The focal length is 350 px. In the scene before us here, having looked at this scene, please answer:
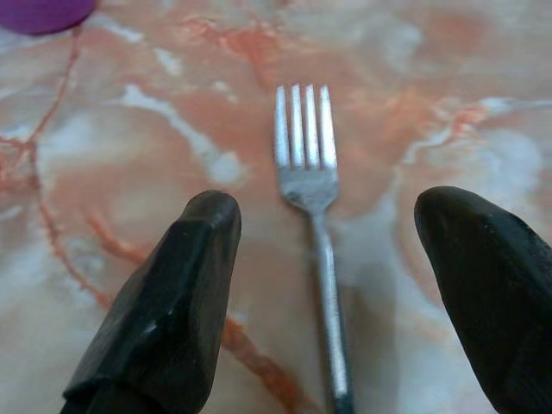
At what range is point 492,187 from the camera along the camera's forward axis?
14.2 centimetres

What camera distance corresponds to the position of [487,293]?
0.07 m

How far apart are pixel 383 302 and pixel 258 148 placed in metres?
0.08

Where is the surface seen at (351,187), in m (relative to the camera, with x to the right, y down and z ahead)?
(0.031, -0.007, 0.138)

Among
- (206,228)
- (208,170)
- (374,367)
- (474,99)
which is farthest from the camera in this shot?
(474,99)

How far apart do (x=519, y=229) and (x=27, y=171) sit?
0.16m

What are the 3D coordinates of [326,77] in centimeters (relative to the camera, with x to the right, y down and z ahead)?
(2.5, -6.4, 17.1)

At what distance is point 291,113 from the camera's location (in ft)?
0.51

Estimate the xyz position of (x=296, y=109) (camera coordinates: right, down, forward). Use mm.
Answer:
(9, -43, 156)

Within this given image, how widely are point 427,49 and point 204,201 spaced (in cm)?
16.6

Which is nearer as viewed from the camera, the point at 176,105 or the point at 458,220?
the point at 458,220

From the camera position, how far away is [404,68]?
0.18 m

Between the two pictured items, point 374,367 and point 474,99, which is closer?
point 374,367

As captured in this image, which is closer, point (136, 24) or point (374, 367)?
point (374, 367)

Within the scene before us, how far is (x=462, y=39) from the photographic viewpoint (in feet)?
0.64

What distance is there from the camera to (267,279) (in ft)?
0.38

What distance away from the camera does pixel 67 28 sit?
0.18 metres

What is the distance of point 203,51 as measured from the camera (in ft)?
0.58

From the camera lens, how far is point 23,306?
0.11 meters

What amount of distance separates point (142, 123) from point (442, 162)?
0.434ft

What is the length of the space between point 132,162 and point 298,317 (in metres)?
0.09

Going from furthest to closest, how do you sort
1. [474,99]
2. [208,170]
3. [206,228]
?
[474,99]
[208,170]
[206,228]

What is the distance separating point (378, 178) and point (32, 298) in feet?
0.43
